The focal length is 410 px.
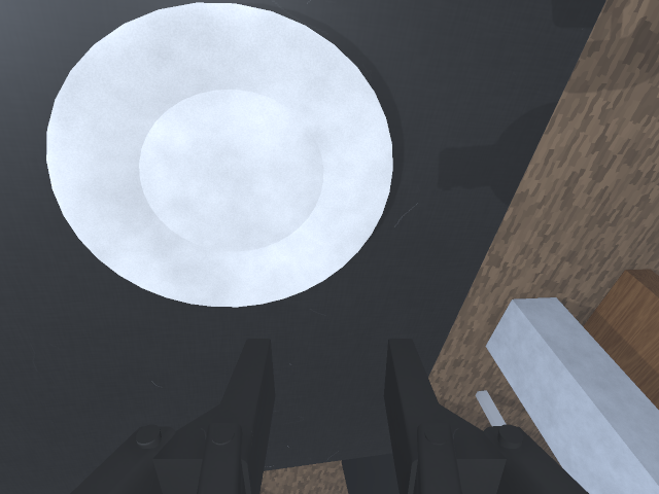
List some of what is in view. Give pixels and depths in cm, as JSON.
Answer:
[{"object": "plate", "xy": [219, 154], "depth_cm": 23.7}]

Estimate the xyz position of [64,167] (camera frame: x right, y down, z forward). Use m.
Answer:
(-0.139, -0.042, 0.213)

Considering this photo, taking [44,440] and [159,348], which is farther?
[44,440]

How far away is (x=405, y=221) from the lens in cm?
30.1

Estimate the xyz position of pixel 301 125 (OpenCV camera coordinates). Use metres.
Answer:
(-0.016, -0.071, 0.236)

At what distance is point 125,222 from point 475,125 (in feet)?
0.748

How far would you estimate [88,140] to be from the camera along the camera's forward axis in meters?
0.209

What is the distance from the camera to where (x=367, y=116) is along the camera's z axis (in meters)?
0.230

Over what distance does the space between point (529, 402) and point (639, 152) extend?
854 mm

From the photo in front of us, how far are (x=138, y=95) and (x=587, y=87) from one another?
3.721 feet

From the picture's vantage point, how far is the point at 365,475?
163.0 centimetres

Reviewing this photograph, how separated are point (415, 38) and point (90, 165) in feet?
0.623

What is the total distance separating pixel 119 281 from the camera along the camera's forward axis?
0.282 meters

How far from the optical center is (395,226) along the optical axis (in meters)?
0.303

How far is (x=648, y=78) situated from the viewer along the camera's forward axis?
3.366 ft

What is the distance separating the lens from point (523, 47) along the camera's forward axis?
0.240 metres

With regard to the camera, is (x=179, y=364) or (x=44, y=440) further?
(x=44, y=440)

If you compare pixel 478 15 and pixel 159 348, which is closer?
pixel 478 15
